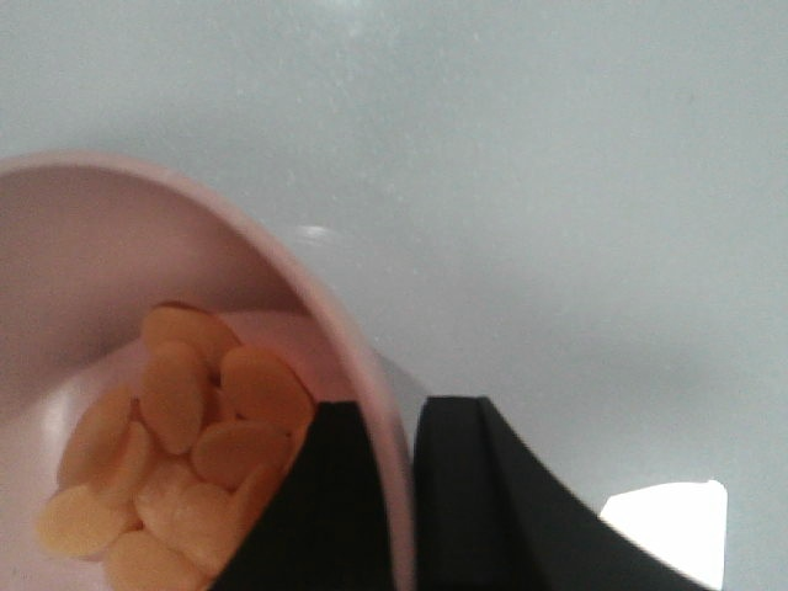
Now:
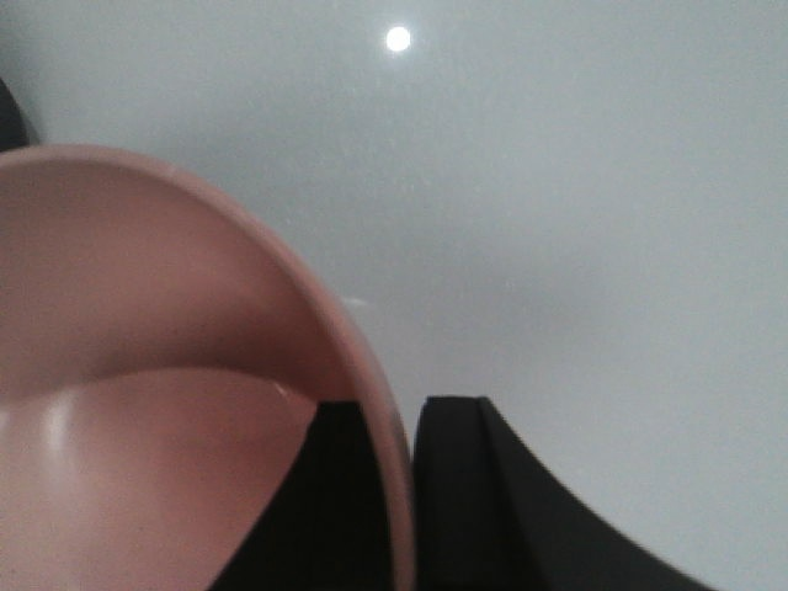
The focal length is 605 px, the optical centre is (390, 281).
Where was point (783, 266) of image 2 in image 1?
[727, 53]
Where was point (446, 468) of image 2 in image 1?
on the gripper
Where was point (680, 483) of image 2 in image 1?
[651, 396]
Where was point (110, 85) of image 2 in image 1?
out of view
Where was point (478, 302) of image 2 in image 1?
[328, 229]
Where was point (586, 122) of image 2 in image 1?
out of view
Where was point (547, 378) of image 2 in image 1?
[441, 305]
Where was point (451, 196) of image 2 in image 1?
[258, 99]
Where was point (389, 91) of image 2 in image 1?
out of view
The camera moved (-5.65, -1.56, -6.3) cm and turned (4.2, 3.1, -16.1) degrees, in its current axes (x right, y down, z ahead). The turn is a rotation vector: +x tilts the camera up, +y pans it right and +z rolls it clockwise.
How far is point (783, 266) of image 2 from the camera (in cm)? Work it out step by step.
In image 1: (727, 53)
Lens distortion: small
Corrected for the turn = (727, 53) rotated by (-4.2, -3.1, 16.1) degrees = (721, 200)
Shift in y = 200 − 266 = -66 px
Pixels from centre = 200 − 281 = -81 px
Depth = (focal length × move down − pixels from centre × move ahead) / shift = (605 × (-1.56) − (-81) × (-6.3)) / (-66) = (-943.8 − 510.3) / (-66) = -1454.1 / (-66) = 22.0 cm
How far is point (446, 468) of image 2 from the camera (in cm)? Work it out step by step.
In image 1: it moves with the camera, so can't triangulate
Depth ≈ 9.2 cm
